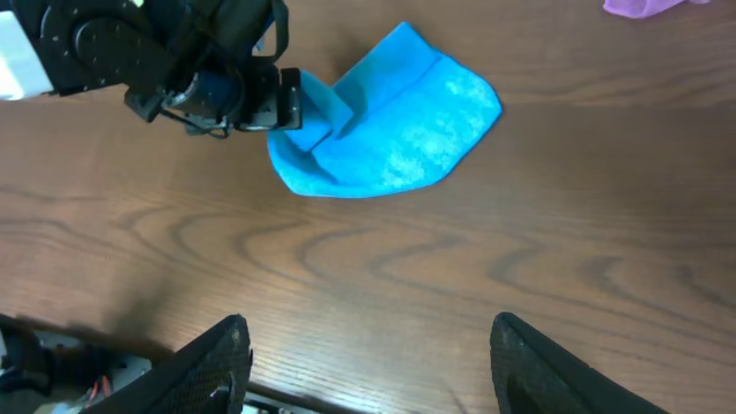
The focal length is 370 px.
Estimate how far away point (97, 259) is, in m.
0.567
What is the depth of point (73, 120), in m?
0.692
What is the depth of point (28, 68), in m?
0.208
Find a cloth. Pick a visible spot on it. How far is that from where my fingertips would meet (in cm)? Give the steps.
Where the fingertips would meet: at (363, 342), depth ≈ 9.5 cm
Cloth: at (407, 113), depth ≈ 49.4 cm
Forward = object depth − fingertip depth = 49.4 − 9.5 = 39.9 cm
Right of the fingertips ≈ 5.7 cm
Down from the fingertips ≈ -15.7 cm
Total distance = √(forward² + right² + down²) = √(39.9² + 5.7² + (-15.7)²) = 43.3 cm
